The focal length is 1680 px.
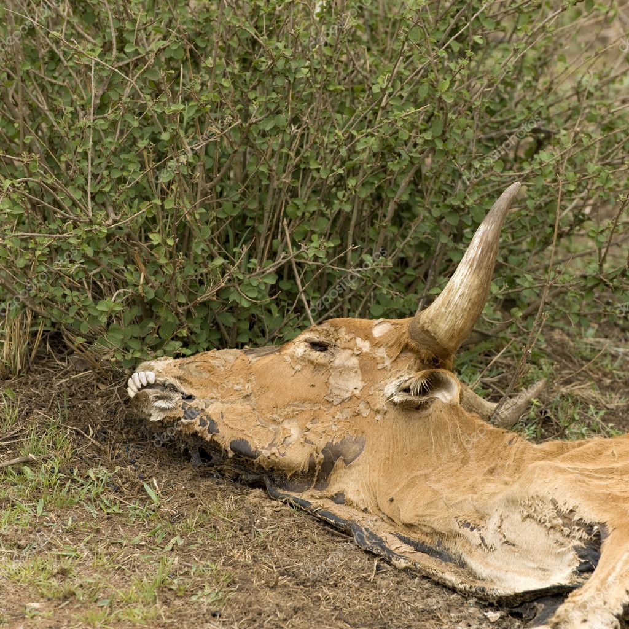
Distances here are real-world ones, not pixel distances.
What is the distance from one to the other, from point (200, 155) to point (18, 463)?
199cm

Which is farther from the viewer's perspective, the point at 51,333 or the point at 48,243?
the point at 51,333

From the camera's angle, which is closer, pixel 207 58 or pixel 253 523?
pixel 253 523

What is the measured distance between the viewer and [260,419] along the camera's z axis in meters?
8.03

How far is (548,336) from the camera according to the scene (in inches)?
496

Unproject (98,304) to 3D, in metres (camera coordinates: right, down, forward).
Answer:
(-1.08, -0.05, 8.44)

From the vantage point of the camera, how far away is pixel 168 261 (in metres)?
8.67

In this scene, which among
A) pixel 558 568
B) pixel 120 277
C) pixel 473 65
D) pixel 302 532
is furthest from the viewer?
pixel 473 65

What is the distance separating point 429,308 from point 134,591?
6.01 feet

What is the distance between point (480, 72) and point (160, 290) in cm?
296

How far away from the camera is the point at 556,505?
638 centimetres

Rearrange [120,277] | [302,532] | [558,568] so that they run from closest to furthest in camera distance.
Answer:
1. [558,568]
2. [302,532]
3. [120,277]

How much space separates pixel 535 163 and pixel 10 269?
3.06 meters

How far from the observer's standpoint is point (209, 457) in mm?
8484

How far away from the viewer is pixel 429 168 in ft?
33.1

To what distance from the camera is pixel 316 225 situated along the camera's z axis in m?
9.76

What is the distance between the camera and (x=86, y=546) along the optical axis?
23.4 ft

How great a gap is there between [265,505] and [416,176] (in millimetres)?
3367

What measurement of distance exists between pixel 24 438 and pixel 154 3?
2.65 meters

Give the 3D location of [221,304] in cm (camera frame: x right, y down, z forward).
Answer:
(-53, -6, 966)

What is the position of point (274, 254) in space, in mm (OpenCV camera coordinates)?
(-242, -366, 10273)

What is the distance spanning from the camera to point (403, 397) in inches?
296

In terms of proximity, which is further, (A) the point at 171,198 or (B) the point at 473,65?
(B) the point at 473,65
